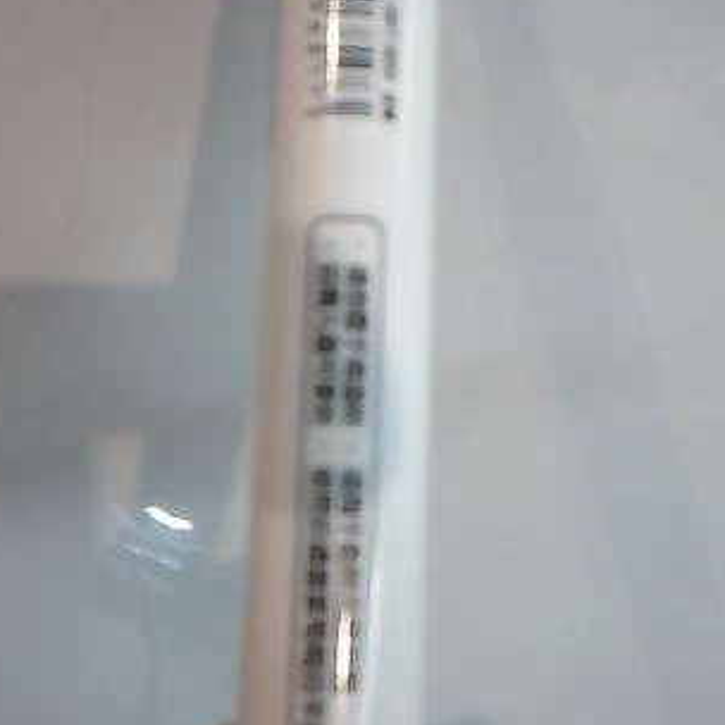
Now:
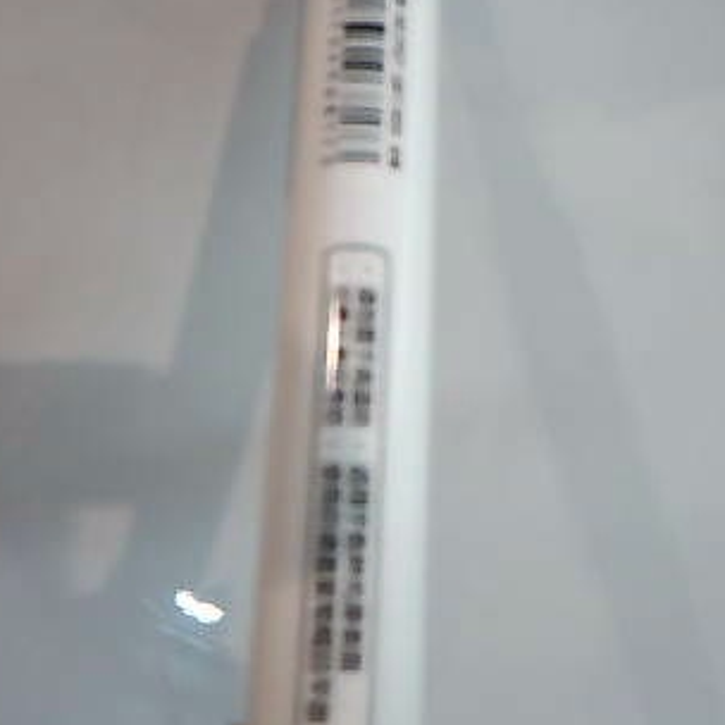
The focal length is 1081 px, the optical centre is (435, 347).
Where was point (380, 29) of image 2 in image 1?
moved
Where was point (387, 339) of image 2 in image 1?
moved
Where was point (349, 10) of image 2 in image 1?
moved
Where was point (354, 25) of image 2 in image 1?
moved
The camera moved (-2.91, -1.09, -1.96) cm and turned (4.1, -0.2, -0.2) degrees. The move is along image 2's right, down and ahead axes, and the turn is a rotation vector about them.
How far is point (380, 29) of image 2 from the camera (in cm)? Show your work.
Match in image 1: it moved, so can't triangulate
Estimated depth: about 11.5 cm
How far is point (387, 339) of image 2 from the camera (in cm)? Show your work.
Match in image 1: it moved, so can't triangulate
Estimated depth: about 10.5 cm
